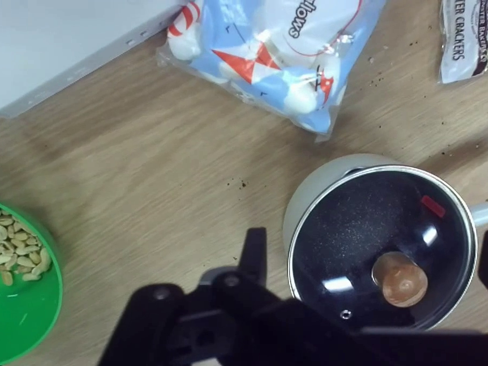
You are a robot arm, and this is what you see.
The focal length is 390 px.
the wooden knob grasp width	3.4 centimetres.
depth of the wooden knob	29.1 centimetres.
